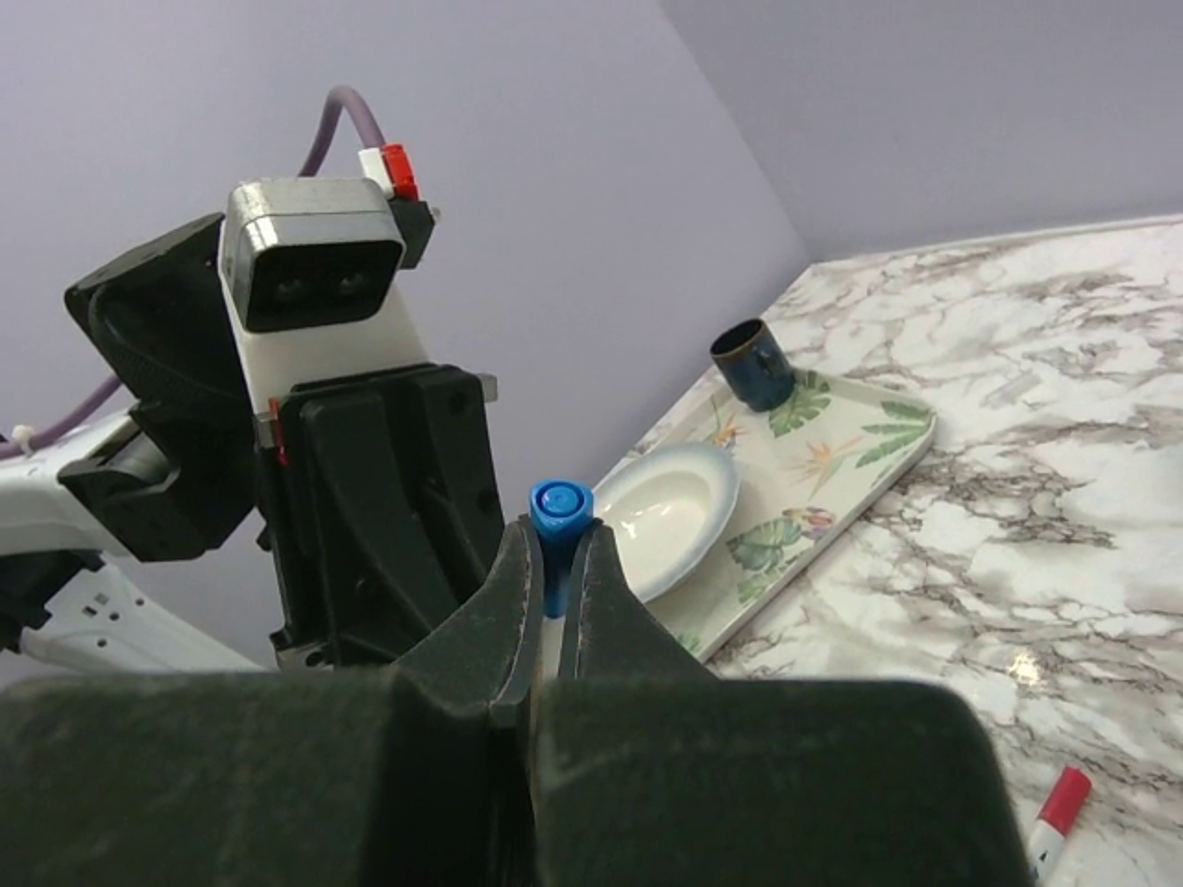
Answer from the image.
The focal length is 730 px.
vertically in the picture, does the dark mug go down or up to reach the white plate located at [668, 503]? Down.
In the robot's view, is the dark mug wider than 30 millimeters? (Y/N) Y.
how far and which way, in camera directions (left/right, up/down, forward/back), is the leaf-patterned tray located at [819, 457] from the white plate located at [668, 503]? Right 129 millimeters, then up 45 millimeters, then back 58 millimeters.
